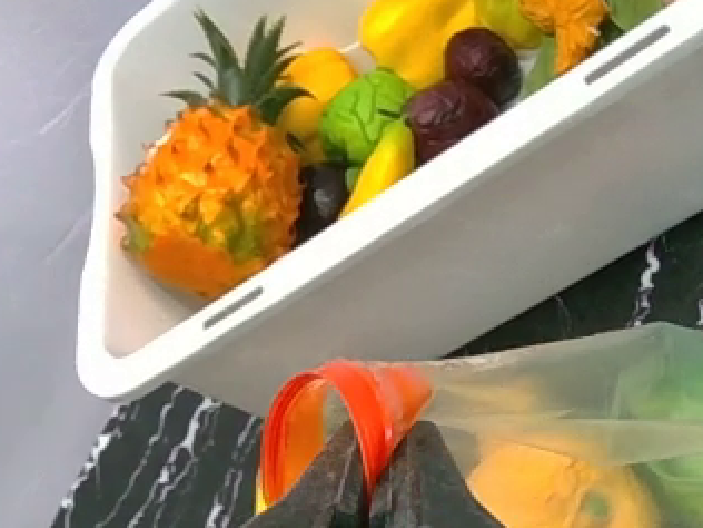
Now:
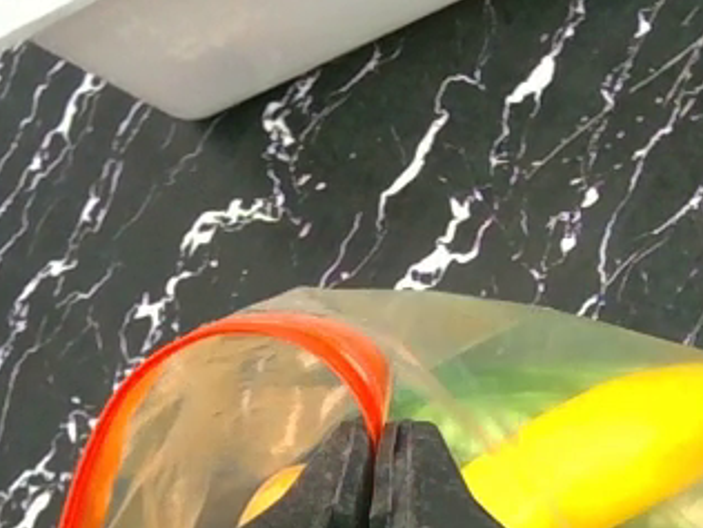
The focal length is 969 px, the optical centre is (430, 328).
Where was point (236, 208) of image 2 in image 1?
hidden
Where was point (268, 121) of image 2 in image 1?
hidden
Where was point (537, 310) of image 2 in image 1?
out of view
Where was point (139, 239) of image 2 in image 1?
out of view
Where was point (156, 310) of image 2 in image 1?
out of view
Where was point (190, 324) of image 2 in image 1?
out of view
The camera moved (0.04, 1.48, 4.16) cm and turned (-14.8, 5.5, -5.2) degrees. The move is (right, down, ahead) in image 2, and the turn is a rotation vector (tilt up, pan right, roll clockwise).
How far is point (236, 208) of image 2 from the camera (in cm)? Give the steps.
Same point in image 1: hidden, so can't triangulate
Estimated depth ≈ 50.8 cm
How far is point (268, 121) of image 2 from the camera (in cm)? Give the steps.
Same point in image 1: hidden, so can't triangulate
Estimated depth ≈ 51.5 cm
